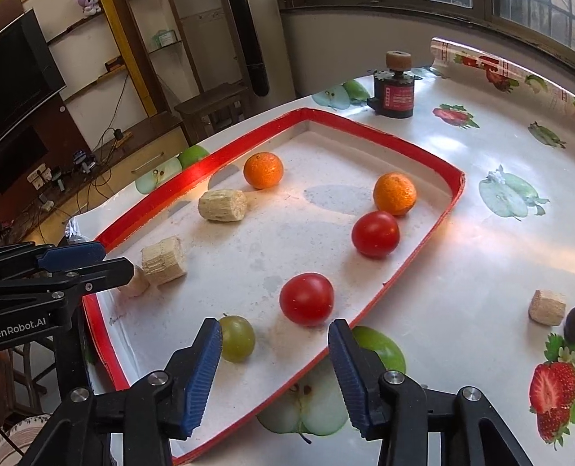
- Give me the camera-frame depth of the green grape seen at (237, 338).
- 145 mm
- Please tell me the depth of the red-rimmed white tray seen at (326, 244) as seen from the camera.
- 206 mm
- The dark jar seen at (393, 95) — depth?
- 311 mm
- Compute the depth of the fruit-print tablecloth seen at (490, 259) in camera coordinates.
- 175 mm
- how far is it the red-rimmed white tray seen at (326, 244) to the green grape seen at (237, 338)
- 97 mm
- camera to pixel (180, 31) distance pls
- 1378 mm
